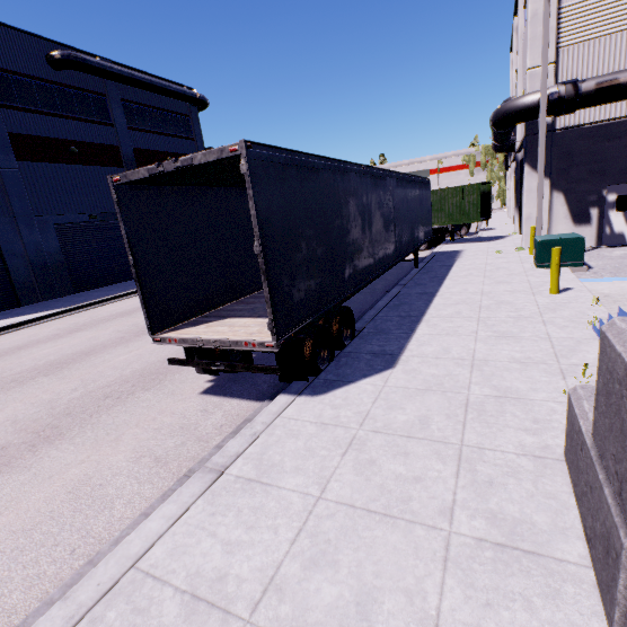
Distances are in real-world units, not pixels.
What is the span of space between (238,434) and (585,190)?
17942 millimetres

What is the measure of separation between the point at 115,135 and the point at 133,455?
2750cm

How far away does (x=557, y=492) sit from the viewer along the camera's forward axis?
11.1ft

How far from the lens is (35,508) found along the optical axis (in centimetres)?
445

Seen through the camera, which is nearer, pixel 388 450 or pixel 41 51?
pixel 388 450

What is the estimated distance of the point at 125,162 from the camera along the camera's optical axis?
26027 millimetres

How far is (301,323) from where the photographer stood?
596cm

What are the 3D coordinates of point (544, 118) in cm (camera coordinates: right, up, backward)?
(800, 675, -1262)

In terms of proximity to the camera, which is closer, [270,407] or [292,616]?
[292,616]

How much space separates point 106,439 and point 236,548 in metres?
3.73

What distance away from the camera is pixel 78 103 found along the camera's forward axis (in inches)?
921

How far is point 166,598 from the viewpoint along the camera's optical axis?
2.85 metres

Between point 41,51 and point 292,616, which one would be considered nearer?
point 292,616

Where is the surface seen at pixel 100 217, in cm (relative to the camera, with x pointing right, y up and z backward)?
(-1452, 659, -2459)

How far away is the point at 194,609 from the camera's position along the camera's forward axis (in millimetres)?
2737

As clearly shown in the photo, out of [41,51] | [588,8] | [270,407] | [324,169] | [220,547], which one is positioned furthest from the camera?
[41,51]

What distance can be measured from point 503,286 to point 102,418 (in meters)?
10.8

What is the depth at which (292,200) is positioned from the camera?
5.68 metres

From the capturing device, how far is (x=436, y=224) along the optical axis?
22379mm

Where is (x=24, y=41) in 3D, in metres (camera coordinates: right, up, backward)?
(-16.52, 15.56, -20.60)

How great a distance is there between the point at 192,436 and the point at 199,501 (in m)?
1.84

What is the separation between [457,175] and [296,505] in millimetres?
74736

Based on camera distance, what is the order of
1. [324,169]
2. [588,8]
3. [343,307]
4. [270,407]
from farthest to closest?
1. [588,8]
2. [343,307]
3. [324,169]
4. [270,407]
